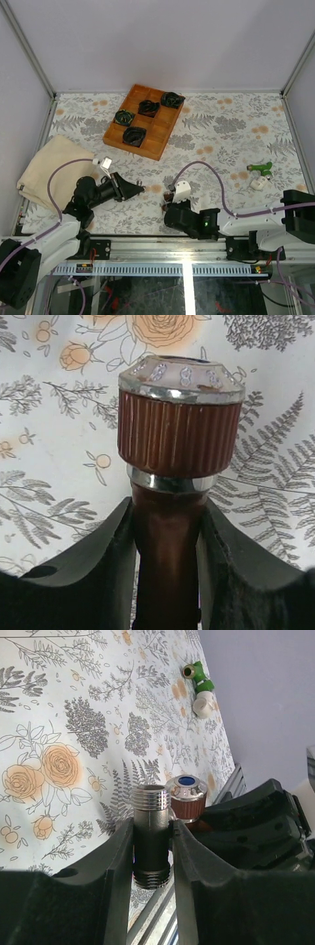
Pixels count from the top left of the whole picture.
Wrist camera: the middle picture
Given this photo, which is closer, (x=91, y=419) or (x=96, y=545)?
(x=96, y=545)

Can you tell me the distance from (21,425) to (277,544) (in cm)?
16.0

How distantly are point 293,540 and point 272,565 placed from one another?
11.2 cm

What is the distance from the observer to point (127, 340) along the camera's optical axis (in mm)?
206

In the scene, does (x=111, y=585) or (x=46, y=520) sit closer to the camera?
(x=111, y=585)

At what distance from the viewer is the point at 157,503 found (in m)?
0.111

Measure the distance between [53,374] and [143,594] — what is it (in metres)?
0.148

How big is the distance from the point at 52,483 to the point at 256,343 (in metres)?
0.139

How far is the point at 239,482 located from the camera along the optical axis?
18.8 centimetres

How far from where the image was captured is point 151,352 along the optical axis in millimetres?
203

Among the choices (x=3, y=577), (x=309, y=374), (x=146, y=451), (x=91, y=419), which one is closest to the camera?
(x=3, y=577)

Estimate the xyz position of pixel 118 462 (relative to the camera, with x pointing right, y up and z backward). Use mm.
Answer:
(-22, 6, -202)

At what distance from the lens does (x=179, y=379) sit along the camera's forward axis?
96 millimetres

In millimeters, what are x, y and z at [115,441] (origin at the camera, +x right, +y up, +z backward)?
(-23, 18, -203)

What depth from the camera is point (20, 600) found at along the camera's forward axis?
0.134ft

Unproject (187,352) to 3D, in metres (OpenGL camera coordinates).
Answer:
(0.017, 0.067, -0.199)

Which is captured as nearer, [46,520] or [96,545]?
[96,545]

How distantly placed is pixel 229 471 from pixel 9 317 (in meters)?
0.166

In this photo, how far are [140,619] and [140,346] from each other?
0.147m

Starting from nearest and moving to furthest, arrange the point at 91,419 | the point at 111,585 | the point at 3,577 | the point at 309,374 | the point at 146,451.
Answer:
1. the point at 3,577
2. the point at 111,585
3. the point at 146,451
4. the point at 309,374
5. the point at 91,419

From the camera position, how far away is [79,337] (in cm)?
21.3

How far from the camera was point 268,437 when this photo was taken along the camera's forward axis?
18.7 cm

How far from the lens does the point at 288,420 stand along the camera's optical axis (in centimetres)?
18.5
